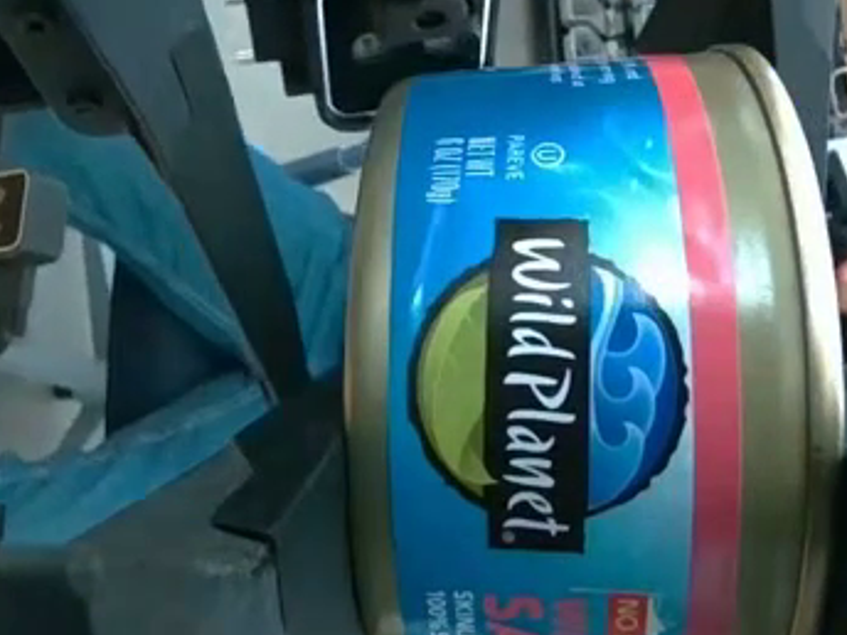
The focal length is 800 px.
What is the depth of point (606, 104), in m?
0.09
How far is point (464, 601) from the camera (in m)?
0.08
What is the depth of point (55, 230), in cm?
41.9
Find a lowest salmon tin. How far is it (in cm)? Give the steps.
Pixel: (594, 382)
Edge pixels: (347, 365), (837, 361)
Apparent size = √((837 − 347)² + (365 − 361)²) = 490 px
Physical size ≈ 4.5 cm
Distance from the camera = focal length × physical size ÷ apparent size = 800 × 4.5 ÷ 490 = 7.3 cm
